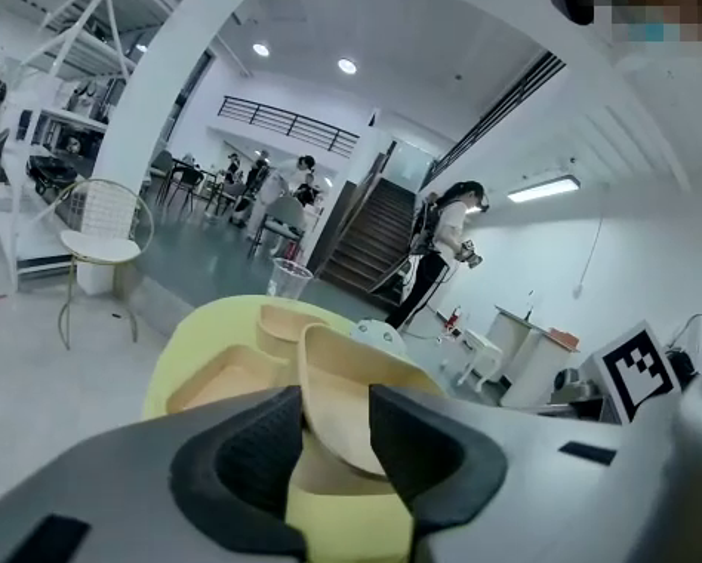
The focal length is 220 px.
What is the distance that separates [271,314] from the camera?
17.23 inches

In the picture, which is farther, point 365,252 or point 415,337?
point 365,252

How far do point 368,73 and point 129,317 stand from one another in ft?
24.07

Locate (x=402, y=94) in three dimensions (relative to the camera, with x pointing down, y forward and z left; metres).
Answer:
(-5.314, 5.202, -1.518)

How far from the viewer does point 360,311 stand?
2477 mm

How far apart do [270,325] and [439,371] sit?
1827 millimetres

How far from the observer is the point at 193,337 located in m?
0.30

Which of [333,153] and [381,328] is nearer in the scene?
[381,328]

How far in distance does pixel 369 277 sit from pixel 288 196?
65.34 inches

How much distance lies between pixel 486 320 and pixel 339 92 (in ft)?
23.88

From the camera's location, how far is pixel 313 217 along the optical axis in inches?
110.51

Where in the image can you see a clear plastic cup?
(288,277)

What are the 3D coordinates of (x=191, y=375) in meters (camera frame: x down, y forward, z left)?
(0.102, 0.197, 0.169)

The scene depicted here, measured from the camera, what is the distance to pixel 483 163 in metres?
2.75

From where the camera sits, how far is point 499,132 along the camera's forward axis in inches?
83.41

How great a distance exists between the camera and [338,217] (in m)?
2.69

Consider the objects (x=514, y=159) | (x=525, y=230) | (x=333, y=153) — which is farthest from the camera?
(x=333, y=153)

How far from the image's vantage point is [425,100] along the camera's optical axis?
16.681 ft
